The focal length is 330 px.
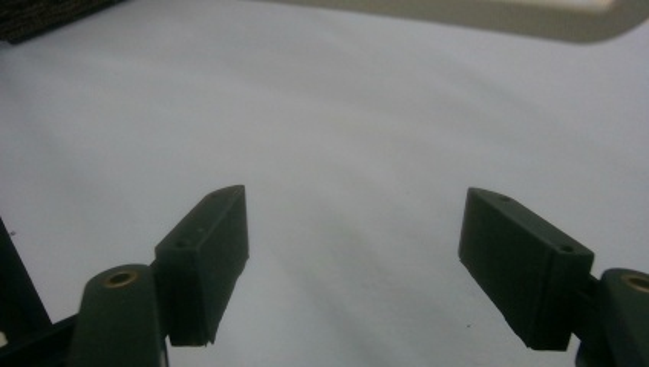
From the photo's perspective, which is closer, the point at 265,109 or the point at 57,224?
the point at 57,224

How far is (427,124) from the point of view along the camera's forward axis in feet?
0.792

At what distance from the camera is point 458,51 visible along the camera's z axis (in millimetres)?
285

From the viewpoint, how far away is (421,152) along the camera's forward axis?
0.228m

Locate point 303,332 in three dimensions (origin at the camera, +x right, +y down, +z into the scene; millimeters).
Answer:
(-10, 76, 169)

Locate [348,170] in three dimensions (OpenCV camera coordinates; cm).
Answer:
(1.6, -0.9, 22.1)

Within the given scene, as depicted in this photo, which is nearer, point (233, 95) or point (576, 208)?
point (576, 208)

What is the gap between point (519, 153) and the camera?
22.7 cm

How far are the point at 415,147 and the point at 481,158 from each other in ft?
0.146

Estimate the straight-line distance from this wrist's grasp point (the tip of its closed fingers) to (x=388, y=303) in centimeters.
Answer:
8.9

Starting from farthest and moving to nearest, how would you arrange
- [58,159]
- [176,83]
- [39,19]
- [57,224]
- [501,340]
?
1. [39,19]
2. [176,83]
3. [58,159]
4. [57,224]
5. [501,340]

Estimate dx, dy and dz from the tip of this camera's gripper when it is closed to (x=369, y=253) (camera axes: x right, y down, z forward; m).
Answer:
(0.017, 0.033, 0.079)

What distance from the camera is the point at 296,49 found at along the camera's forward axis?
0.287m

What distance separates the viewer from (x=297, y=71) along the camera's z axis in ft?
0.893

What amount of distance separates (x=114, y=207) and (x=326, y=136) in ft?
0.474

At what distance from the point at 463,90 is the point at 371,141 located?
0.298 ft

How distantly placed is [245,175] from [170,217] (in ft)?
0.172

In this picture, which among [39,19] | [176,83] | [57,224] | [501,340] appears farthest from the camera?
[39,19]

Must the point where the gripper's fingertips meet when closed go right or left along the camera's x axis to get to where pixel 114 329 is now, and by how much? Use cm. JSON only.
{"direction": "left", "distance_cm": 4.2}

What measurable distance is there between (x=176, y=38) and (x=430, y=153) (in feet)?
0.791

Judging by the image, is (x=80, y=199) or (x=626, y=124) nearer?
(x=80, y=199)

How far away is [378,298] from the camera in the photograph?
0.177 meters

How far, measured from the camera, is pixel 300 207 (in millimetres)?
206

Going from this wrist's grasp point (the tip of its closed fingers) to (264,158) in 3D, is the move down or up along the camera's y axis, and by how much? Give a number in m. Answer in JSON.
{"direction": "up", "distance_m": 0.024}

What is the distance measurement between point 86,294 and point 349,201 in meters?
0.159

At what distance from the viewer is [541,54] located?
28.2 centimetres

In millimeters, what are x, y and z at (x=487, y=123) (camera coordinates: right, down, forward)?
(119, -44, 242)
